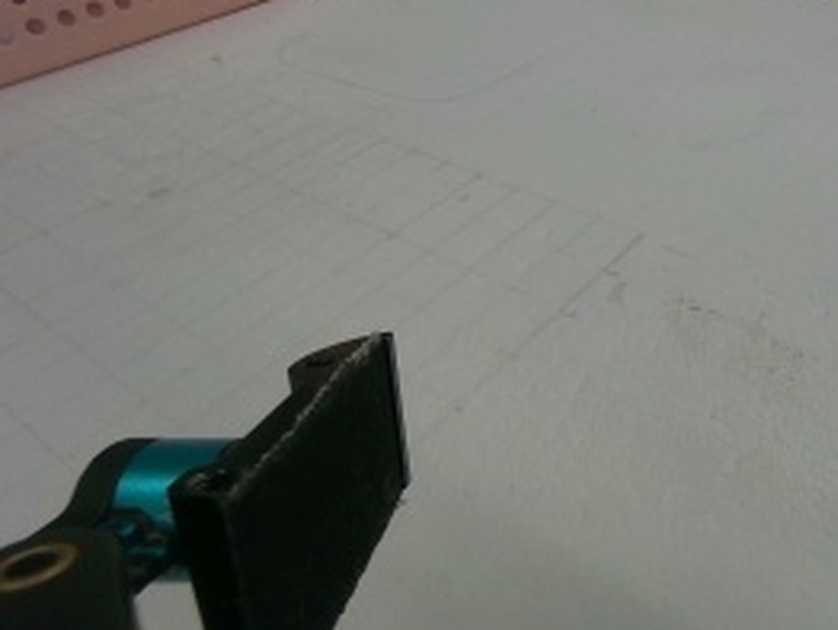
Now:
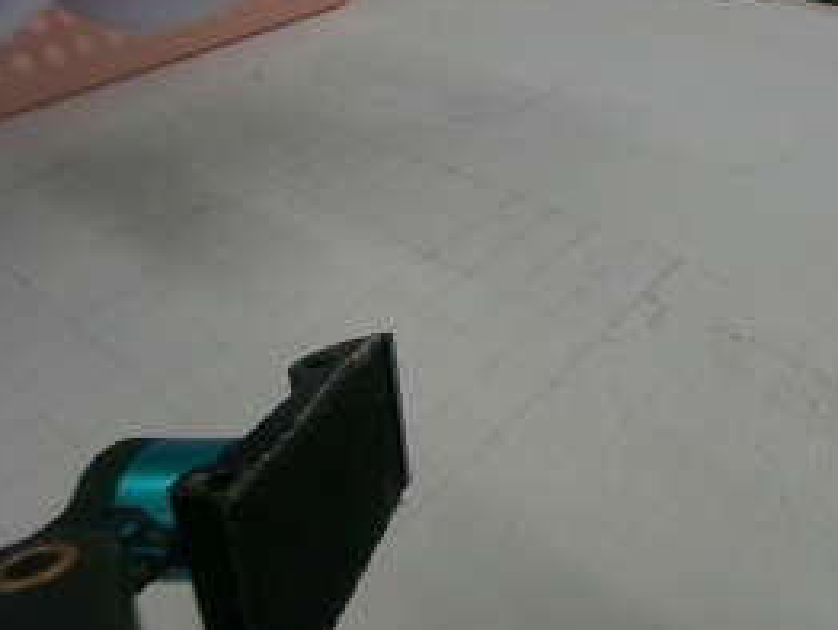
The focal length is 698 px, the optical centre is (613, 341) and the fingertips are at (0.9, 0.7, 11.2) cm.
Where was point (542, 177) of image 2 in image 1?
[505, 156]
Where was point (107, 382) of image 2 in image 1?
[61, 365]
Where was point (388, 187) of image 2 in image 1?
[349, 168]
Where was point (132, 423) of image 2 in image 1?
[88, 406]
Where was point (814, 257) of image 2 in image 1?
[773, 230]
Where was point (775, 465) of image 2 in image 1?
[732, 430]
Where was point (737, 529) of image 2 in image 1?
[693, 493]
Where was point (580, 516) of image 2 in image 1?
[539, 484]
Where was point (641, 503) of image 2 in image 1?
[599, 470]
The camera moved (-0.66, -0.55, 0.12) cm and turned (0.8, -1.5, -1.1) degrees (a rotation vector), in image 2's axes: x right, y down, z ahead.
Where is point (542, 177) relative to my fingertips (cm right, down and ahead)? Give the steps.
Match in image 1: (505, 156)
Lens distortion: small
Without the rotation = (505, 156) rotated by (-0.8, 1.5, 1.1) degrees = (527, 165)
Parallax in x = 527 − 542 = -15 px
Pixels from centre = 527 − 613 = -86 px
Depth = (focal length × move right − pixels from centre × move ahead) ÷ parallax = (698 × (-0.66) − (-86) × 0.12) ÷ (-15) = (-460.68 − (-10.32)) ÷ (-15) = -450.36 ÷ (-15) = 30.0 cm
Right of the camera = (x − centre x) × depth ÷ focal length = (542 − 613) × 30.0 ÷ 698 = -3.1 cm
Down from the camera = (y − centre y) × depth ÷ focal length = (177 − 341) × 30.0 ÷ 698 = -7.0 cm
From the fingertips = (right, down, depth) − fingertips = (-3.1, -7.0, 30.0) − (0.9, 0.7, 11.2) = (-4.0, -7.7, 18.8) cm
Between the fingers? no
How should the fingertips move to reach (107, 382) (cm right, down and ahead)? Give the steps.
Match in image 1: (61, 365)
Lens distortion: small
Without the rotation = (61, 365) rotated by (-0.8, 1.5, 1.1) degrees = (89, 364)
Parallax in x = 89 − 107 = -18 px
Pixels from centre = 89 − 613 = -524 px
Depth = (focal length × move right − pixels from centre × move ahead) ÷ parallax = (698 × (-0.66) − (-524) × 0.12) ÷ (-18) = (-460.68 − (-62.88)) ÷ (-18) = -397.8 ÷ (-18) = 22.1 cm
Right of the camera ≈ -16.2 cm
Down from the camera ≈ 1.3 cm
From the fingertips = (right, down, depth) − fingertips = (-16.2, 1.3, 22.1) − (0.9, 0.7, 11.2) = (-17.1, 0.6, 10.9) cm
Between the fingers? no
